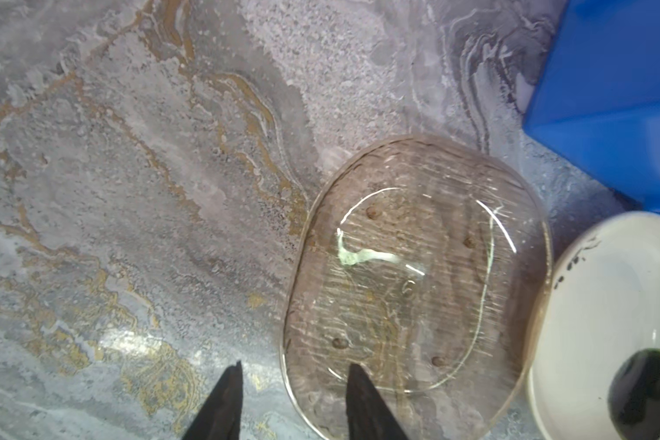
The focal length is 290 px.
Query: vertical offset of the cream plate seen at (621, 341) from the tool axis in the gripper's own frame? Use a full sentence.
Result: The TCP, moving up or down in gripper coordinates to center on the cream plate seen at (621, 341), needs to go 7.6 cm down.
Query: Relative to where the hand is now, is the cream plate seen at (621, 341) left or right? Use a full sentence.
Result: In the photo, the cream plate seen at (621, 341) is found to the right of the gripper.
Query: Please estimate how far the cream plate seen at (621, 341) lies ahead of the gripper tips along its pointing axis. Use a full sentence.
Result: The axial distance from the jaws to the cream plate seen at (621, 341) is 7.8 cm.
